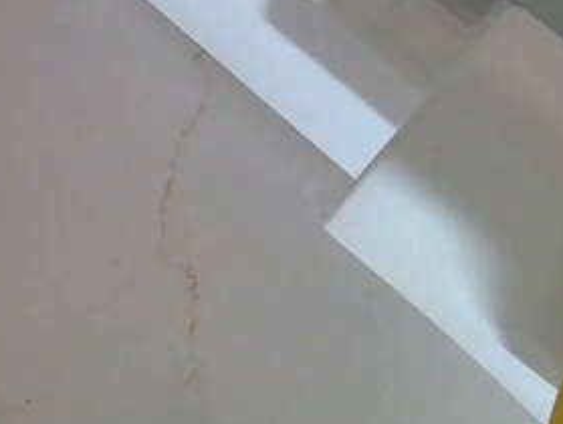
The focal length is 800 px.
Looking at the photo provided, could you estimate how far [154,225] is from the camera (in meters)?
0.168

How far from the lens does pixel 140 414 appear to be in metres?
0.158

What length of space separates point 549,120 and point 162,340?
93mm

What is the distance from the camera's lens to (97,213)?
0.545 ft

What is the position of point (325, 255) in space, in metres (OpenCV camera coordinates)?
(0.009, 0.009, 0.172)

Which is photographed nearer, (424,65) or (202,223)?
(424,65)

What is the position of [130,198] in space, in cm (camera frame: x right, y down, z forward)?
(-3.2, -0.3, 16.8)

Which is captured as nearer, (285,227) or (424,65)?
(424,65)

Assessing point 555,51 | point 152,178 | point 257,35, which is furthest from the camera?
point 152,178

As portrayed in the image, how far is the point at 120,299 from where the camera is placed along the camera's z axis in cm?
16.3

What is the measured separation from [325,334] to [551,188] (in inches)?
3.07

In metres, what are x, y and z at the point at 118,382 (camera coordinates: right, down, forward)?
(-0.032, 0.034, 0.159)

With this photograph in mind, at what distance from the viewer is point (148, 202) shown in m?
0.169

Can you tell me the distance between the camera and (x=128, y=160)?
0.170 meters

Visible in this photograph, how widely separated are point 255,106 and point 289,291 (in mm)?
42

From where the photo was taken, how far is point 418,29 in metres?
0.103

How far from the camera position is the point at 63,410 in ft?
0.510

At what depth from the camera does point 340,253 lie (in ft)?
0.567

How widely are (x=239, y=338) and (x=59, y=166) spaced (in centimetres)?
5.2

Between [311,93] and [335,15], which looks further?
[311,93]

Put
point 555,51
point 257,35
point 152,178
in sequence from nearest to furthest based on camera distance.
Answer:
point 555,51 < point 257,35 < point 152,178

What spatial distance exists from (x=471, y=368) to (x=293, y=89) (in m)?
0.066
